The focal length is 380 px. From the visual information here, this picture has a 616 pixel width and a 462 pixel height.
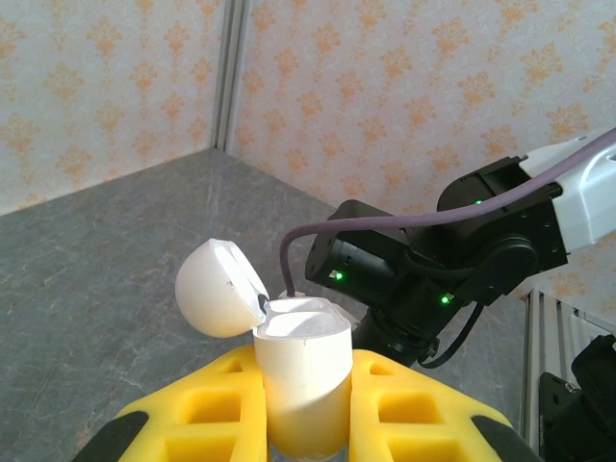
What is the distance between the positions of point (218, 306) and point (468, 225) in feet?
0.723

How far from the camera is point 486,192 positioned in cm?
26.1

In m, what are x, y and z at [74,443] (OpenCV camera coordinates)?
(-0.194, 0.179, 0.318)

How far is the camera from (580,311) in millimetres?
659

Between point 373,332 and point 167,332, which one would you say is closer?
point 373,332

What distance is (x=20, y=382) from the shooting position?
34.7 cm

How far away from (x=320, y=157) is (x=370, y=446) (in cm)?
76.8

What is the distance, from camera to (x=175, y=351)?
41.3 cm

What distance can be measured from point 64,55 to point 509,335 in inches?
30.09

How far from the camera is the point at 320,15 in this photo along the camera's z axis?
2.240 feet

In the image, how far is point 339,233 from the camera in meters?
0.267

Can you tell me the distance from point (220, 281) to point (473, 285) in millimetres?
224

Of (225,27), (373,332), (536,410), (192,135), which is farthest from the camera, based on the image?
(192,135)

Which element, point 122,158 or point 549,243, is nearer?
point 549,243

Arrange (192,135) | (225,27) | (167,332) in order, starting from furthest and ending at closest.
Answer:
1. (192,135)
2. (225,27)
3. (167,332)

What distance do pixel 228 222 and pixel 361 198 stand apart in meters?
0.296

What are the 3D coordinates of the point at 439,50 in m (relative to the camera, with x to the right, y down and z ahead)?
(0.222, -0.296, 0.614)

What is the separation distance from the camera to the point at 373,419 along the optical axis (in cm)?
6.1

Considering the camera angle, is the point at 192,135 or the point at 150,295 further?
the point at 192,135

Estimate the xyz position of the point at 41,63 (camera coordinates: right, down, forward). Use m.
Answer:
(-0.353, -0.228, 0.506)

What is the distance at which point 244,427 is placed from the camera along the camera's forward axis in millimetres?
59

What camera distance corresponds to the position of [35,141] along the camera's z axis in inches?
21.39
